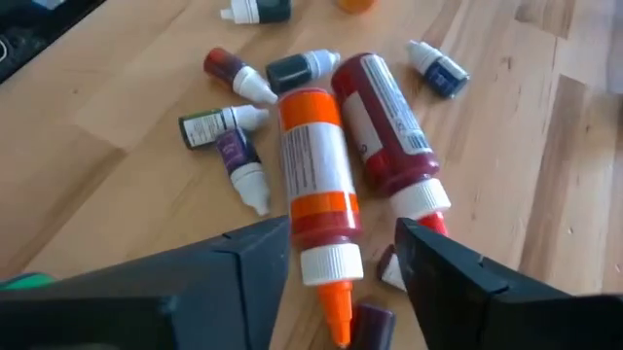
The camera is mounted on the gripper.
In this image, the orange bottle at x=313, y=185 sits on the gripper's left.
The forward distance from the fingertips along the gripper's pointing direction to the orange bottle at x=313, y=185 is 3.8 cm.
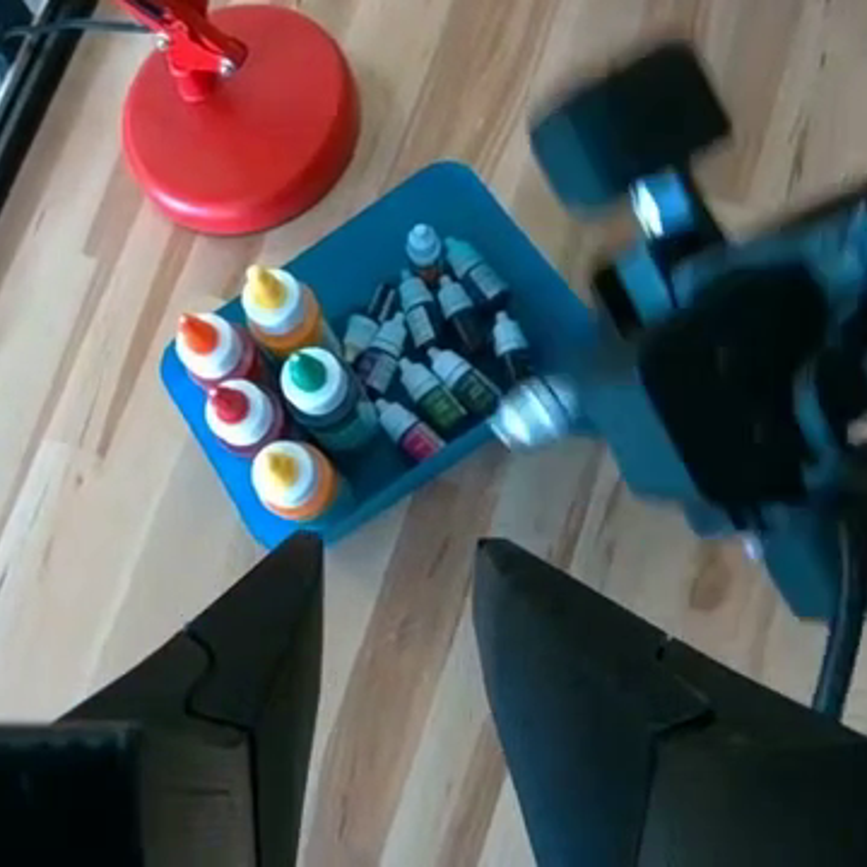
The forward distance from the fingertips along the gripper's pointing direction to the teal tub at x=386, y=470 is 29.0 cm.
